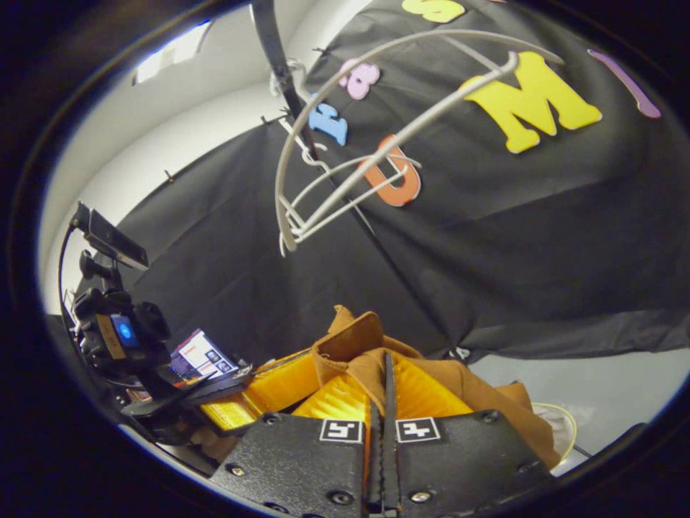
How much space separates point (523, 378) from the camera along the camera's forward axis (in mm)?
745

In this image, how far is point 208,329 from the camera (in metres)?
1.14

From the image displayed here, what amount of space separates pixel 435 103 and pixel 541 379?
1400 millimetres

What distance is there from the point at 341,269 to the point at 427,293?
1.433 feet

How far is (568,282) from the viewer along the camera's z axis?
0.50 meters

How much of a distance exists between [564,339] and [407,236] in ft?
3.25

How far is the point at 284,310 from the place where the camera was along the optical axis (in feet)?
4.28

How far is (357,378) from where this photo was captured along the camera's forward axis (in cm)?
10.5

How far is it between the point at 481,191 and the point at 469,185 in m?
0.04

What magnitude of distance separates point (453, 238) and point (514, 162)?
40.6 cm

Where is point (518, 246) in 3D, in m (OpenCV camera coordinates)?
(0.552, -0.051, 0.585)

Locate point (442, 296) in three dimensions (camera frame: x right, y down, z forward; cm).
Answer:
(46.1, 20.2, 101.4)

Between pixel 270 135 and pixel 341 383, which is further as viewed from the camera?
pixel 270 135

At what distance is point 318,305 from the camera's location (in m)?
1.25

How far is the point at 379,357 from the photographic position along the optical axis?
0.13m

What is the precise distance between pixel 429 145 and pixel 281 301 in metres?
1.15

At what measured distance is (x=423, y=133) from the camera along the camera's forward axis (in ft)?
1.98

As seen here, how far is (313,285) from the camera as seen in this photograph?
120.2 centimetres

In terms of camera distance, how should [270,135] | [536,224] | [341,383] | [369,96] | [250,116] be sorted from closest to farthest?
[341,383] → [536,224] → [369,96] → [270,135] → [250,116]

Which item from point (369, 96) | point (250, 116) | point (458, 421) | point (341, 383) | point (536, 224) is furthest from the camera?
point (250, 116)

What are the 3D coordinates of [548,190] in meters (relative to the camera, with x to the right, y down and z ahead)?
(0.540, -0.224, 0.417)

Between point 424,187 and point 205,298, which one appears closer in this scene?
point 424,187

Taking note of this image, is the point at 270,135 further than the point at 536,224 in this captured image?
Yes
